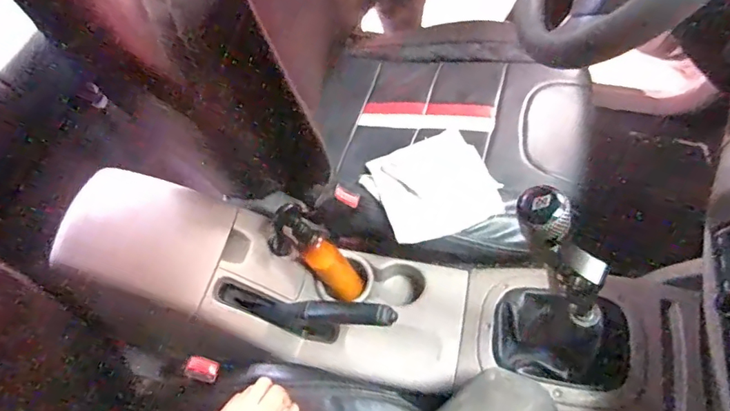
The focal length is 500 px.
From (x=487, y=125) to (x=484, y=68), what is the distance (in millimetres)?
142

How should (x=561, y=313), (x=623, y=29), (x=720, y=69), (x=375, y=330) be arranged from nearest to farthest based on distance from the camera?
(x=623, y=29) → (x=720, y=69) → (x=561, y=313) → (x=375, y=330)

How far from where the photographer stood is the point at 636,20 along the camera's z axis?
0.435 metres

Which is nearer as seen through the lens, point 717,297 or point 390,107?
point 717,297

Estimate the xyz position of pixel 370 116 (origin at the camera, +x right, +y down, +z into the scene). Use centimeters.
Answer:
(1.0, -17.0, 94.7)

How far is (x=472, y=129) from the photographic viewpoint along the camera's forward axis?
0.841 metres

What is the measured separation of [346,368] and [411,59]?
603mm

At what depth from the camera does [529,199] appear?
399 millimetres

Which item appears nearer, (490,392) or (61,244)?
(490,392)

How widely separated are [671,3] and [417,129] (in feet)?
1.655

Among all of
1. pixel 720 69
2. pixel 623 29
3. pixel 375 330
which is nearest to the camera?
pixel 623 29

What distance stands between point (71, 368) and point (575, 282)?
2.030 ft

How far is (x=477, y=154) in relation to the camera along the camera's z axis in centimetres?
80.8

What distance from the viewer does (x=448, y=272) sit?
784 mm

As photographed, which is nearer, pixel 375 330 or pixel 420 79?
pixel 375 330

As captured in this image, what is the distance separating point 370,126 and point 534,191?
1.847 feet

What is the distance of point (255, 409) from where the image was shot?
618mm

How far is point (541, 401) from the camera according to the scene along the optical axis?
0.565 metres

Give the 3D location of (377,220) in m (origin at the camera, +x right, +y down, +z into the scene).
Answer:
(0.020, 0.024, 0.815)

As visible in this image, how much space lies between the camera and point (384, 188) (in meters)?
0.806

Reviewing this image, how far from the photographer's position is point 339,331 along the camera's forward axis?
760 mm

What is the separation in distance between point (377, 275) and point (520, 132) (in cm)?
33.6

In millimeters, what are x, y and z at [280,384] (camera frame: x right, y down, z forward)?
(-110, 233, 644)
